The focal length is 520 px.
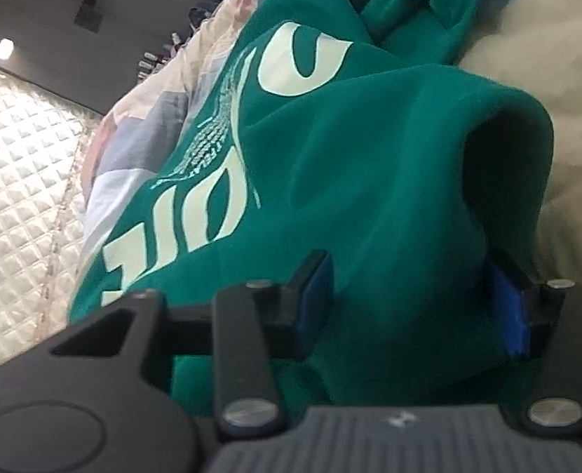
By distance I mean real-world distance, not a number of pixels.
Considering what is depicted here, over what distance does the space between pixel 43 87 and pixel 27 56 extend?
0.14m

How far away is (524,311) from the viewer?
9.4 centimetres

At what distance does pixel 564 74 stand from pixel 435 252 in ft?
0.42

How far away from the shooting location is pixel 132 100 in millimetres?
1050

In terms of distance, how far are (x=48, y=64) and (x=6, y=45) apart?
16.4 cm

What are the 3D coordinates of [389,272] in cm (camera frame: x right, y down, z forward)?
(2.3, 0.9, 12.3)

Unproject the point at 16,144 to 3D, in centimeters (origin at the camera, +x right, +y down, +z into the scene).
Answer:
(-78.7, -21.6, 132.1)

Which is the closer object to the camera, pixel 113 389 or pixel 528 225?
pixel 113 389

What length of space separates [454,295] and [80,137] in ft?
4.94

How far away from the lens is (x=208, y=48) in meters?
0.94

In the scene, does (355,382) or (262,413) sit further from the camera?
(355,382)

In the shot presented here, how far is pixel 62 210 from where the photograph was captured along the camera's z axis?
1.32m

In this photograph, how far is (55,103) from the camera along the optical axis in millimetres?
1445

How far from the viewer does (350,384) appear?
0.432ft

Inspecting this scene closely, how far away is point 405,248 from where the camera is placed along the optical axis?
12.1 centimetres

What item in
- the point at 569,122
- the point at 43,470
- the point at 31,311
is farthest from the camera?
the point at 31,311

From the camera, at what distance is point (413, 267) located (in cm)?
12.0

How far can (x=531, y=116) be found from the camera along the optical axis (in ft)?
0.40

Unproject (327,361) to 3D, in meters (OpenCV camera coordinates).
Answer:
(0.009, 0.032, 0.133)

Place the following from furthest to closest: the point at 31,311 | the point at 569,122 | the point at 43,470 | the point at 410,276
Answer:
the point at 31,311 → the point at 569,122 → the point at 410,276 → the point at 43,470

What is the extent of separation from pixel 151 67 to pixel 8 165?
0.61m

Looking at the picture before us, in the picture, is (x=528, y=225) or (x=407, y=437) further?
(x=528, y=225)

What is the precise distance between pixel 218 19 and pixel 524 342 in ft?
3.09
